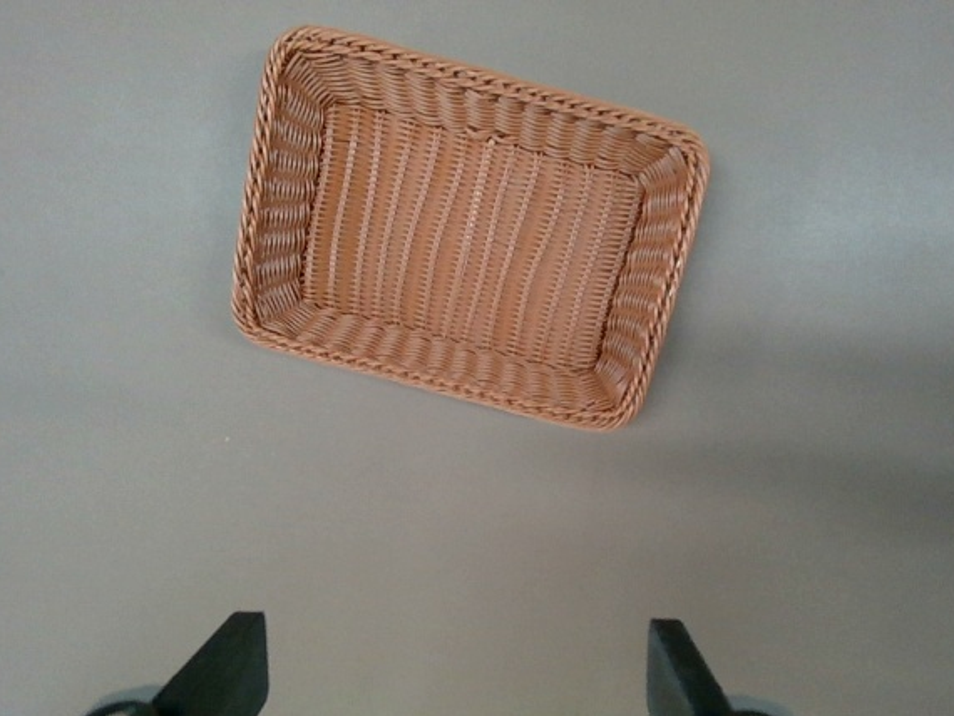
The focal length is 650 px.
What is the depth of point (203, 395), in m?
0.600
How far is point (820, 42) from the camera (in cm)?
51.9
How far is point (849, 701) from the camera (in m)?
0.655
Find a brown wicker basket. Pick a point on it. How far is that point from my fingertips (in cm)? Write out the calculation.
Where the fingertips would meet: at (458, 653), depth ≈ 16.4 cm
Brown wicker basket: at (469, 233), depth ≈ 56.0 cm
Forward = object depth − fingertip depth = 56.0 − 16.4 = 39.6 cm
Right of the fingertips ≈ -1.5 cm
Down from the fingertips ≈ -21.4 cm
Straight-line distance = √(forward² + right² + down²) = √(39.6² + (-1.5)² + (-21.4)²) = 45.0 cm
